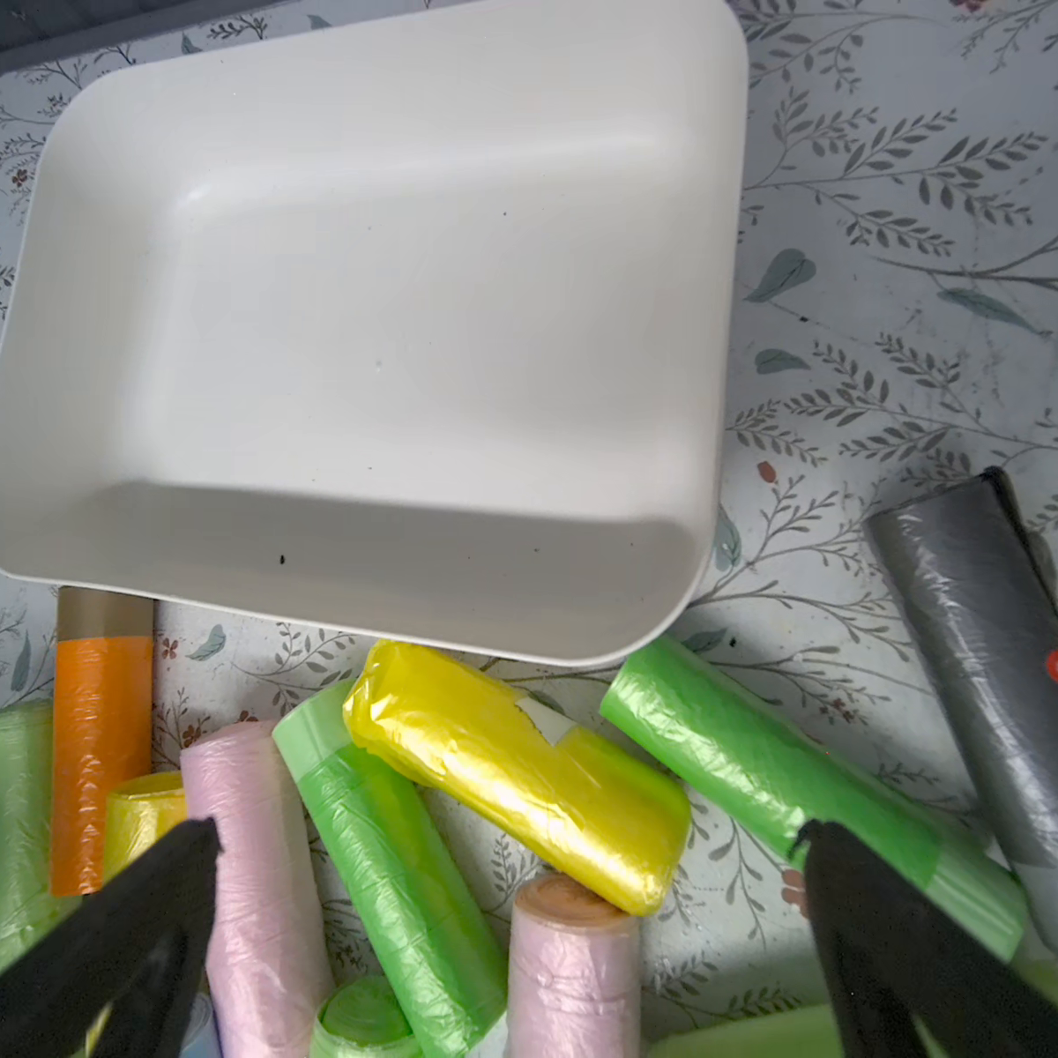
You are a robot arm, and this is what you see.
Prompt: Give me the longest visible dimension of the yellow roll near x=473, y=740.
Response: 14 centimetres

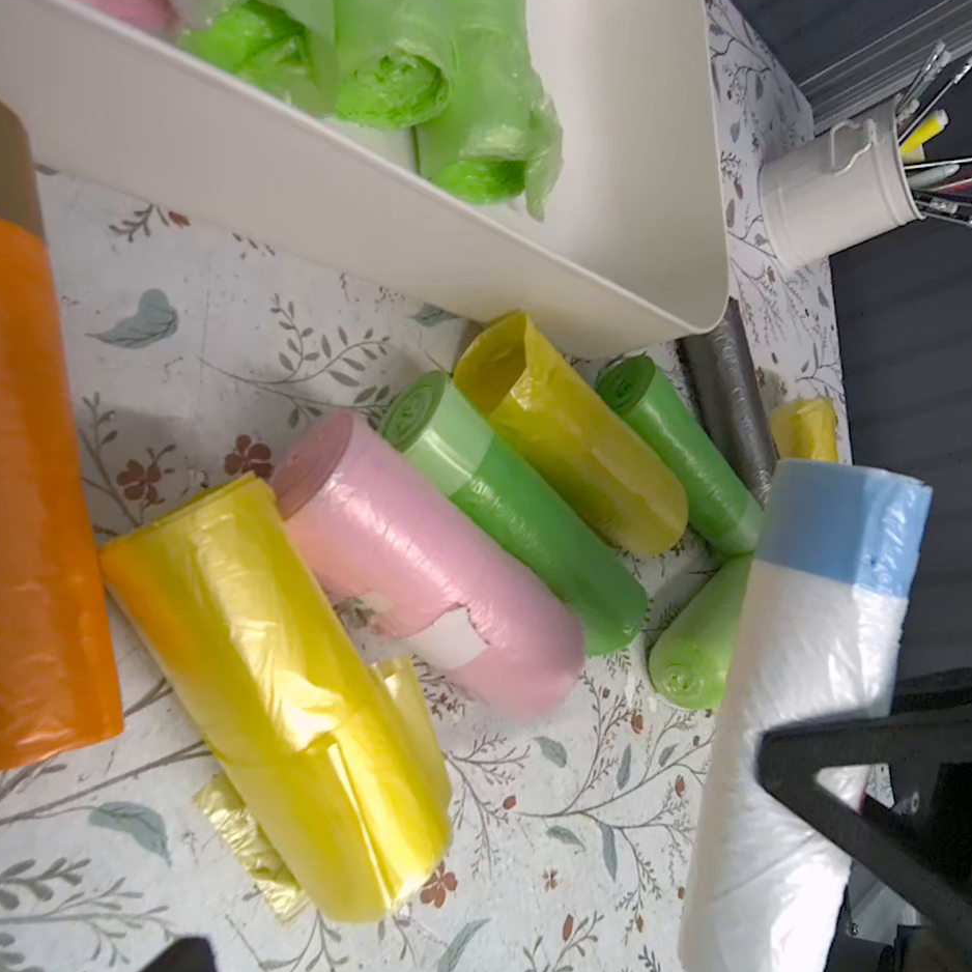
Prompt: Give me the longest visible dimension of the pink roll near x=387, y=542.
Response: 13 centimetres

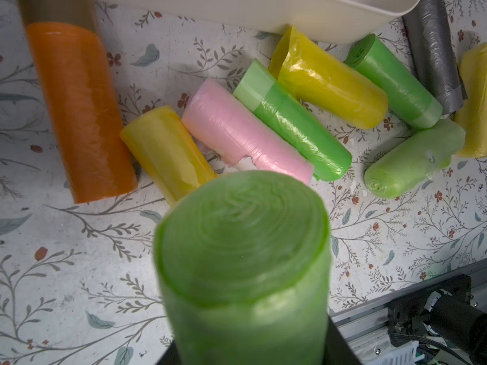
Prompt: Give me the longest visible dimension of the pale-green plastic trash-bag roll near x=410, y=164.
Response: 15 centimetres

